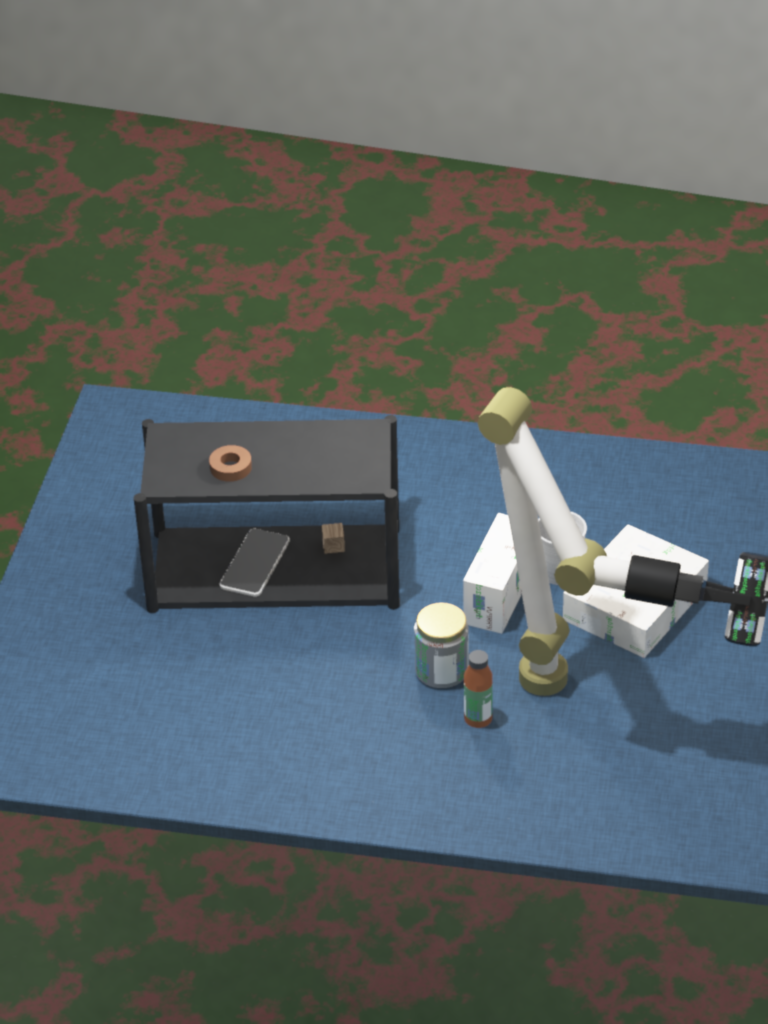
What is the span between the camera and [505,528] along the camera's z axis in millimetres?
4239

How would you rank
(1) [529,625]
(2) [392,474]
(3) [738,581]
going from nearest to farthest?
(3) [738,581], (1) [529,625], (2) [392,474]

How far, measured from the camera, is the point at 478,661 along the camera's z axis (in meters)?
3.960

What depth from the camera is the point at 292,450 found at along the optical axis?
4170 millimetres

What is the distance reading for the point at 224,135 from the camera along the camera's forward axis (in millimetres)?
6839

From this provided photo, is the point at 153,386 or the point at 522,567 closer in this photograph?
the point at 522,567

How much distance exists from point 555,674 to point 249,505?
684 mm

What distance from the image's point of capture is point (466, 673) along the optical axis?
398.7cm

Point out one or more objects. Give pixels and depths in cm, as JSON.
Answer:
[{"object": "phone", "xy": [254, 562], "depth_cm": 430.6}, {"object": "block", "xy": [333, 538], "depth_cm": 431.0}]

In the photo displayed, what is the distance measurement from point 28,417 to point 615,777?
2.429 m

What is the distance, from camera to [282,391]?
19.782 ft

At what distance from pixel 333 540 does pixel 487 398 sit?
174.0cm

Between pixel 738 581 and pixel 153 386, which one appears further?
pixel 153 386

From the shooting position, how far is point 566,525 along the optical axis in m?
3.788

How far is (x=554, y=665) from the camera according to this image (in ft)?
13.365

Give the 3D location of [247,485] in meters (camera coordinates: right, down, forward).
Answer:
(-0.219, -0.043, 4.108)

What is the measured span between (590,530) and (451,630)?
448 mm

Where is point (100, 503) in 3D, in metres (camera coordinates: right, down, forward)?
(-0.494, -0.015, 4.460)
